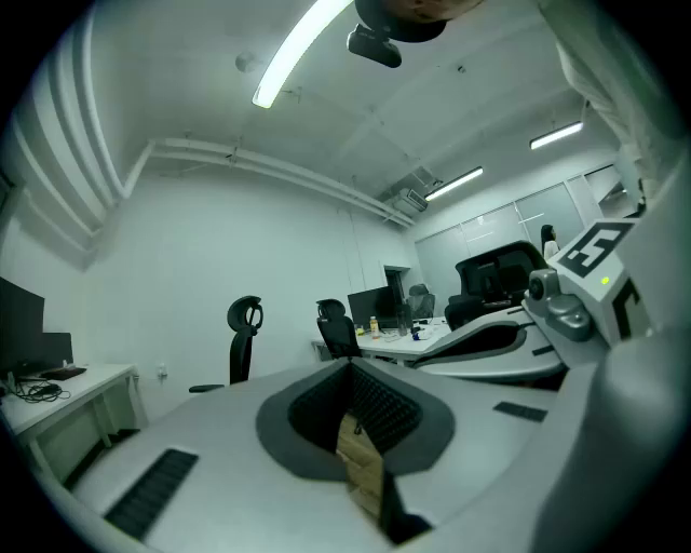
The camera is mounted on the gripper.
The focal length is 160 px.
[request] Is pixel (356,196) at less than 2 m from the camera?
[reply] No.
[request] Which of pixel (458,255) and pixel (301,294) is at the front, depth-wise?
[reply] Pixel (301,294).
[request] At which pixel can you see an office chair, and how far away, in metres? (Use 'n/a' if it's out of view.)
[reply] (243,340), 0.53 m
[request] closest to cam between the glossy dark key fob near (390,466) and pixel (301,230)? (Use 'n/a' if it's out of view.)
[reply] n/a
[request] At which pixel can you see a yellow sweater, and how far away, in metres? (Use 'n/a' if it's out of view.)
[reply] n/a
